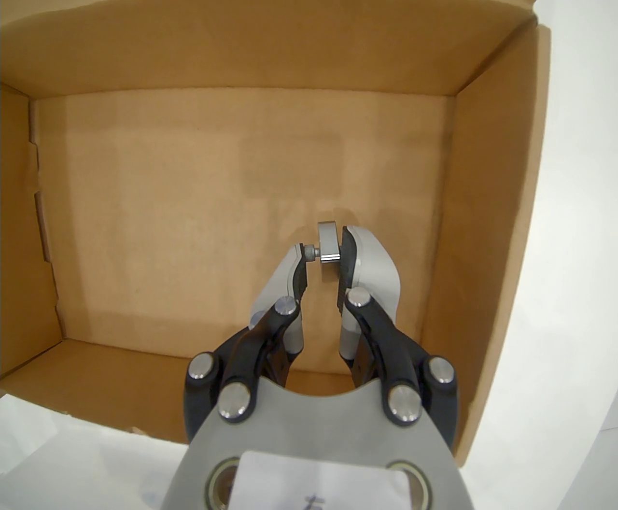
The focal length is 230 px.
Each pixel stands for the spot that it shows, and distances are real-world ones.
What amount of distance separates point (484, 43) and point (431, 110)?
1.78 inches

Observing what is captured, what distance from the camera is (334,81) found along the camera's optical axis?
0.132 metres

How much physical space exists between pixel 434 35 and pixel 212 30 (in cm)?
9.9

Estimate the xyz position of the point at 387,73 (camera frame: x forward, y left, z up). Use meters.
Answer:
(0.123, -0.039, 0.091)

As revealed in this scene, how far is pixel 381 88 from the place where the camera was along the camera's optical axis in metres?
0.136

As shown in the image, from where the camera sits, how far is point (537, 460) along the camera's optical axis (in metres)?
0.195

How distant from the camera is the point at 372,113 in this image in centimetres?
14.2

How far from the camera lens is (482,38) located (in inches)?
3.71

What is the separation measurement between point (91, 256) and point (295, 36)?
206 mm

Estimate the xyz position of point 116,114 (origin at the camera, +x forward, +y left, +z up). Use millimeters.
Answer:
(146, 137, 87)

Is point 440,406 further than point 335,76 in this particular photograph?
No

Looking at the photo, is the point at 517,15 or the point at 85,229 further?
the point at 85,229

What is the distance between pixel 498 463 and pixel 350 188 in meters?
0.288

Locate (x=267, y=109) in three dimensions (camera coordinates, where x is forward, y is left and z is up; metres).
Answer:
(0.144, 0.030, 0.083)

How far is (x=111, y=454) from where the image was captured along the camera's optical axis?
221mm

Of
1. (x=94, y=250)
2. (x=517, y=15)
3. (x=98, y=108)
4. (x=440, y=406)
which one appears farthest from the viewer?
(x=94, y=250)

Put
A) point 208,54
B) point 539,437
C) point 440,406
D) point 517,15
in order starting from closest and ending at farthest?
point 440,406 < point 517,15 < point 208,54 < point 539,437

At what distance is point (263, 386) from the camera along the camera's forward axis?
63mm

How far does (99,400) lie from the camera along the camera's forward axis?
0.136 meters

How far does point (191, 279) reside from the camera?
0.168m

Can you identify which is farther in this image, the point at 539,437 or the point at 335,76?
the point at 539,437

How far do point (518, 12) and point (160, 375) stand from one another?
28.2cm

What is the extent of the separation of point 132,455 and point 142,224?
0.260m
